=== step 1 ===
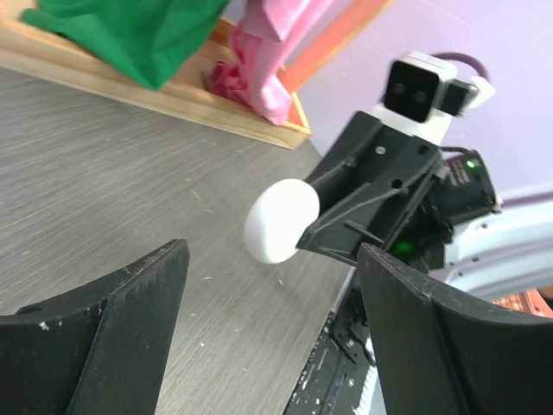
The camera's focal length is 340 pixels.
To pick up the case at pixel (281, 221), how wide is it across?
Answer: about 3.1 centimeters
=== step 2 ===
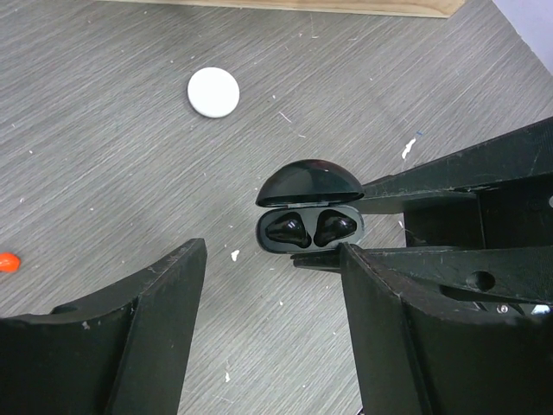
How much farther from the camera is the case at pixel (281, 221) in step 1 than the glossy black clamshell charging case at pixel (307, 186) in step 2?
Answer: 3.4 centimeters
